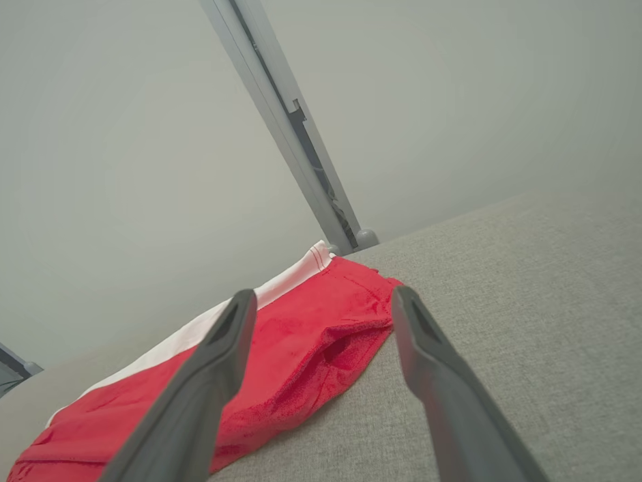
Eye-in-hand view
Input: Give me the depth of the spot at pixel (578, 222). Answer in meters. Tell me briefly.
Output: Maybe 0.250 metres.
Input: Estimate the true distance between the garment at (292, 349) and the spot at pixel (372, 91). Answer in meters. Tell me briefly.
Output: Just about 0.435 metres.
Input: whats closer to the camera the garment at (292, 349) or the spot at pixel (336, 137)
Answer in a sentence.
Output: The garment at (292, 349) sits closer.
Input: Compute the depth of the spot at pixel (372, 91) in camera coordinates. Answer in meters. Answer in a sentence.
Output: It's 0.519 metres away.
Input: The spot at pixel (82, 225) nearer to the lens than the spot at pixel (43, 397)? (yes/no)
Output: No.
